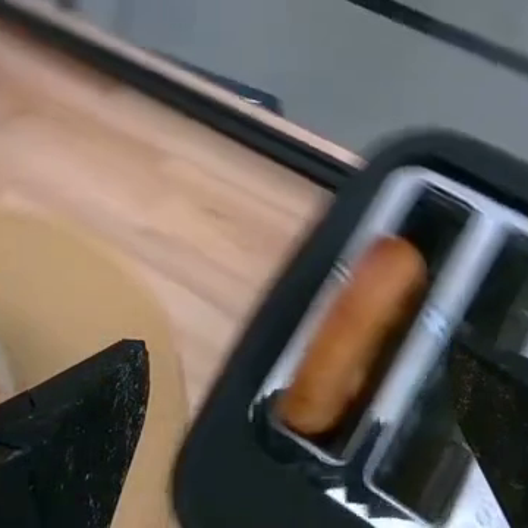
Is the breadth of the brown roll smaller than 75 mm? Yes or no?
yes
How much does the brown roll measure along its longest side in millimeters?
~93 mm
